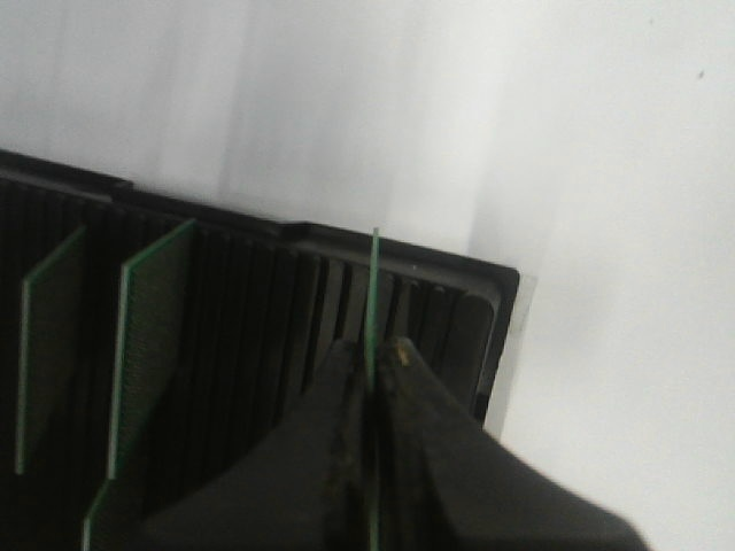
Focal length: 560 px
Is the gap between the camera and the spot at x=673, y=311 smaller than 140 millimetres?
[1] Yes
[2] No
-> 2
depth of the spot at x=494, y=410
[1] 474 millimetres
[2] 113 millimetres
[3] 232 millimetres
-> 3
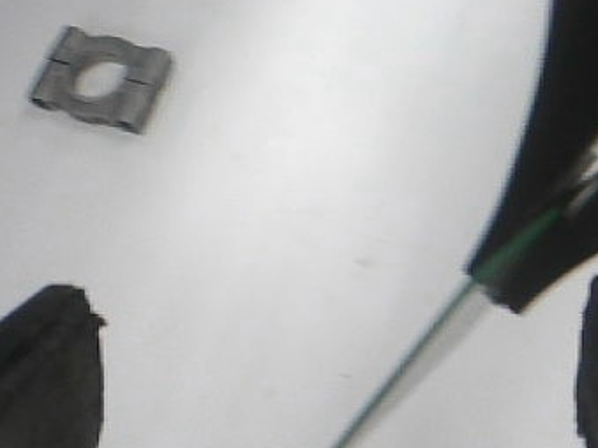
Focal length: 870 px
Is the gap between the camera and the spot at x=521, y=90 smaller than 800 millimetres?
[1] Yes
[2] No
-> 1
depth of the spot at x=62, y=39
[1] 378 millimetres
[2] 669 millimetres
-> 1
